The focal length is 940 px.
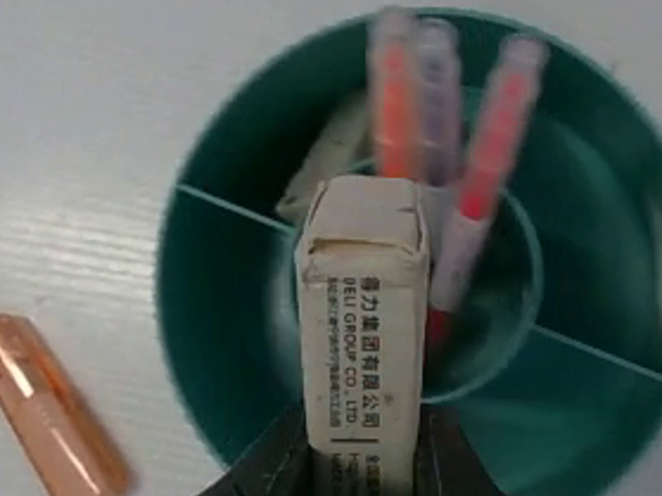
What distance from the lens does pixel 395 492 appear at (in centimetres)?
10.1

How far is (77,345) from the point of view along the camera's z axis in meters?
0.364

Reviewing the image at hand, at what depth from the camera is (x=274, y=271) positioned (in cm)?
33.3

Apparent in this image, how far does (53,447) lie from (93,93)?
5.34 inches

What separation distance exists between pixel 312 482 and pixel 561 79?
7.64 inches

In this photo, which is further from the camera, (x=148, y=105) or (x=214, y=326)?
(x=148, y=105)

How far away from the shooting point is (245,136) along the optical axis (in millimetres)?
283

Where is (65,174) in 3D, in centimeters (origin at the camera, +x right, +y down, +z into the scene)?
(-10.2, -2.8, 37.1)

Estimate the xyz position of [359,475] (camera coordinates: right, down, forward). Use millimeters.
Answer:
(3, 27, 107)

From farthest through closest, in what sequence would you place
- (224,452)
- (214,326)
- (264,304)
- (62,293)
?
(62,293), (264,304), (214,326), (224,452)

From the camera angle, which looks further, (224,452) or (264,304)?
(264,304)

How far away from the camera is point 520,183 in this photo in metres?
0.319

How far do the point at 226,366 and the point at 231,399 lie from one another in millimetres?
13

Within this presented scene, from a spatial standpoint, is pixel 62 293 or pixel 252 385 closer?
pixel 252 385

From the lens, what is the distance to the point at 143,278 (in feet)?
1.187

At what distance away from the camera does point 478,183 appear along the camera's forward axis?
0.212 meters

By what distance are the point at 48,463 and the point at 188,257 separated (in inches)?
4.71

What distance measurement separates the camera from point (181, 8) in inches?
14.51

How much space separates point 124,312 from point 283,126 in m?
0.111

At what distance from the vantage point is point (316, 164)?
0.291m

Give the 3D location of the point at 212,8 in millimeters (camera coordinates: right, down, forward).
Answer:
(-45, -91, 366)

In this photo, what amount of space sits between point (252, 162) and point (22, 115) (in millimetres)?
129

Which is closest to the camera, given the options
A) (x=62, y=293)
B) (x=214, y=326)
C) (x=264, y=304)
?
(x=214, y=326)
